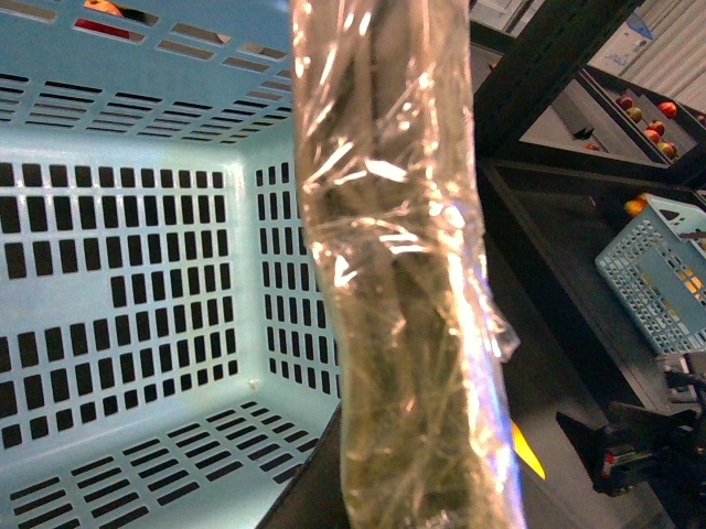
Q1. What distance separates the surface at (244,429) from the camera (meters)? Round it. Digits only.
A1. 0.32

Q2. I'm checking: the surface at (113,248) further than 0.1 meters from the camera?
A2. Yes

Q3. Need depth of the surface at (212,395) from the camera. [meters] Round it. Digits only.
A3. 0.35

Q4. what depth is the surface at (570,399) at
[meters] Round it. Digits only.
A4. 0.80

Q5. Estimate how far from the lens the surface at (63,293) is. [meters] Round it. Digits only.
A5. 0.28

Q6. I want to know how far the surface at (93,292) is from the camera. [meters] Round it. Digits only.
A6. 0.29

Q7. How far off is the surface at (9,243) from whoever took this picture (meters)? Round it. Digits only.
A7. 0.26

